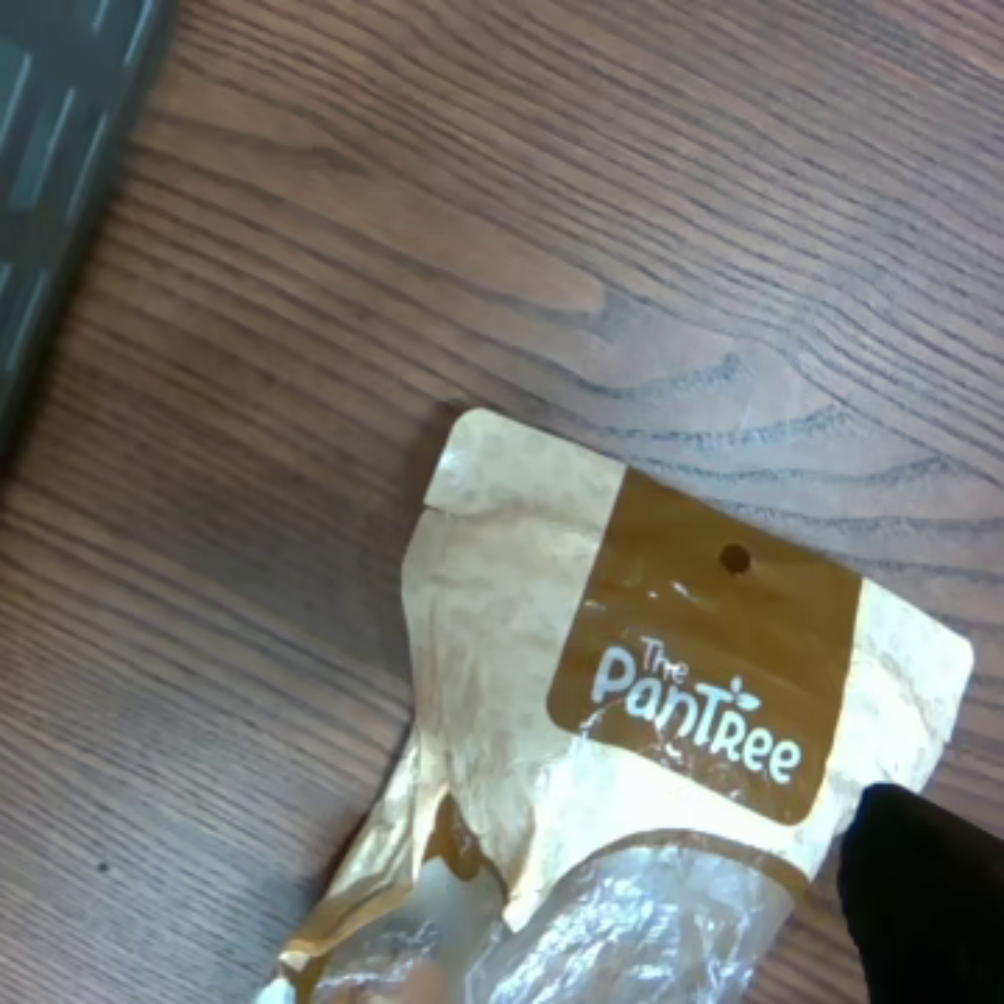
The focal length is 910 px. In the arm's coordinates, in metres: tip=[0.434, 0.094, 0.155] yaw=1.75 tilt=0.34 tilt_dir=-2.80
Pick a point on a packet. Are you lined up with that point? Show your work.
Packet: pixel (676, 681)
Going straight down, the gripper lands at: (430, 583)
Error right in the picture ≈ 0.057 m
Error up in the picture ≈ -0.021 m
Picture right, in the arm's axes = (cos(yaw), sin(yaw)) = (cos(1.75), sin(1.75)) = (-0.178, 0.984)
Picture up, in the arm's axes = (-sin(yaw), cos(yaw)) = (-0.984, -0.178)
Move = error right × picture right + error up × picture up = 0.057 × (-0.178, 0.984) + (-0.021) × (-0.984, -0.178) = (0.011, 0.060) m
Target = tip + move = (0.434, 0.094) + (0.011, 0.060) = (0.445, 0.154) m
Distance to move = √(0.011² + 0.060²) = 0.061 m
Lined up (within 0.02 m)? 0.061 ≥ 0.02, so no
